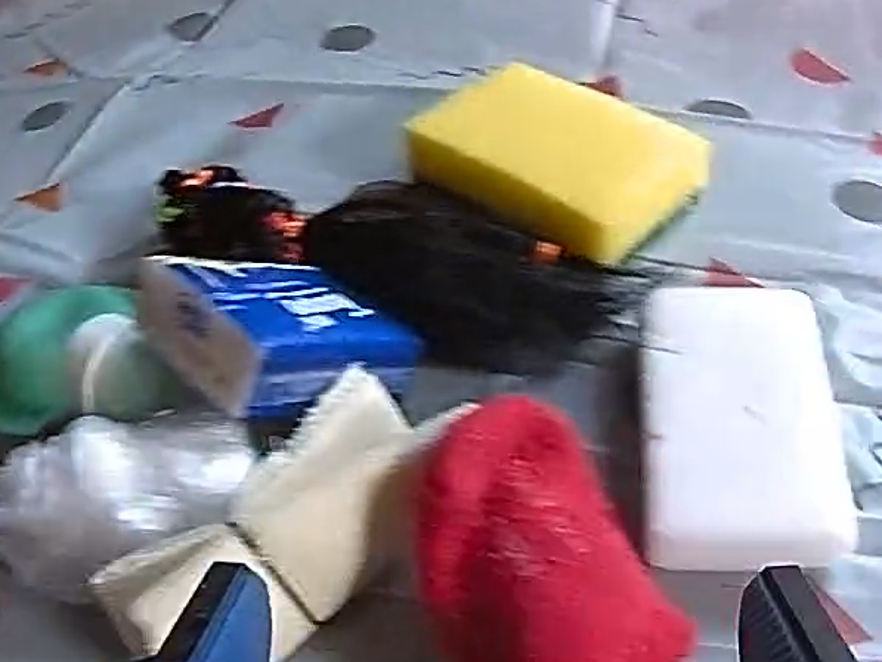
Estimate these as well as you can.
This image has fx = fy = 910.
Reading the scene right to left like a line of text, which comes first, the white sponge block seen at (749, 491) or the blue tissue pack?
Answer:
The white sponge block
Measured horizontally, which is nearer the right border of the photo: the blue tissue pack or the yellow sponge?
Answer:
The yellow sponge
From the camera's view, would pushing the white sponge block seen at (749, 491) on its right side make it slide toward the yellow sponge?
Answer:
Yes
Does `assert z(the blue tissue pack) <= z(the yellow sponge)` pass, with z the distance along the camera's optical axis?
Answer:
Yes
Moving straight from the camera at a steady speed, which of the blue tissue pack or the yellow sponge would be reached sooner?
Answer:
The blue tissue pack
